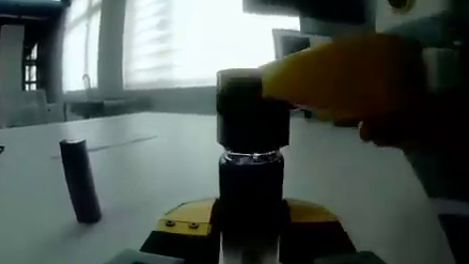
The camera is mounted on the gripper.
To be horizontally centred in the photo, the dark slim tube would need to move right.
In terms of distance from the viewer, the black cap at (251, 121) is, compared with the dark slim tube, closer.
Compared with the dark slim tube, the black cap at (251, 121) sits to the right in the photo.
